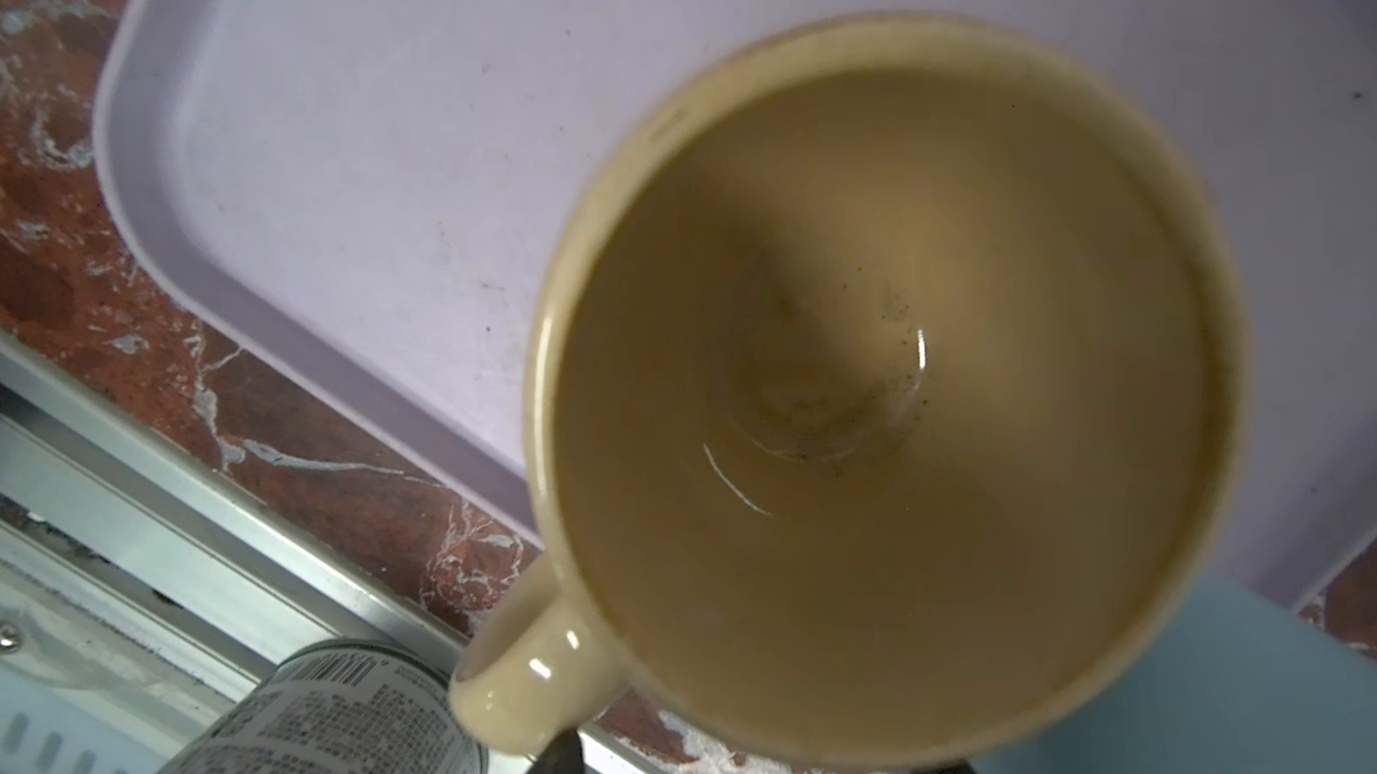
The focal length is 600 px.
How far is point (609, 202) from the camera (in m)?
0.062
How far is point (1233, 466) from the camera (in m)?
0.068
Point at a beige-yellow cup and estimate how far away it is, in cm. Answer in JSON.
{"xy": [887, 370], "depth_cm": 12.9}
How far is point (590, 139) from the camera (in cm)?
14.4
